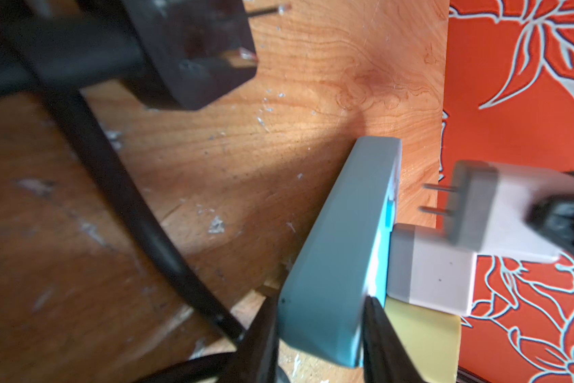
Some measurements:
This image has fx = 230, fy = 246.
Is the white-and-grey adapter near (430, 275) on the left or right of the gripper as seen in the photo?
right
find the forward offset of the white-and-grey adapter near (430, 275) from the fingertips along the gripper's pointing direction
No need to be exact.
4 centimetres
